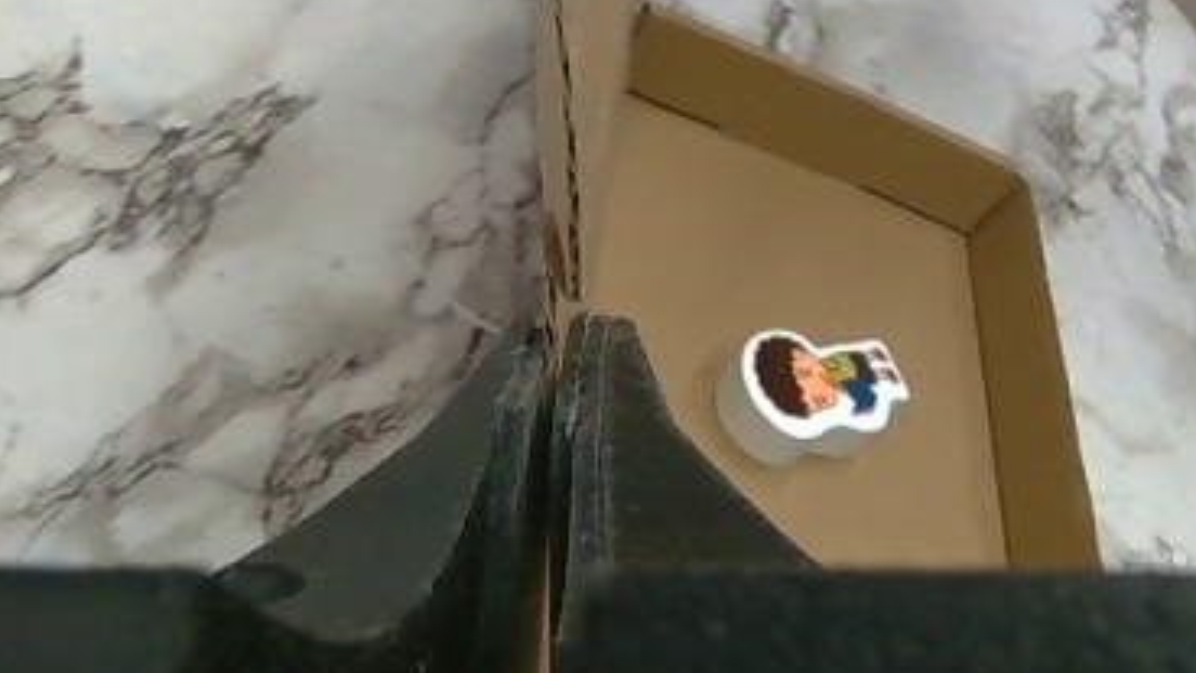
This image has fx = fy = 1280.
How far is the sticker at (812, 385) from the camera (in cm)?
33.7
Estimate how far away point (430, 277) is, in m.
0.312
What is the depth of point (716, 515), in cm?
8.8
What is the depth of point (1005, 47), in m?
0.497
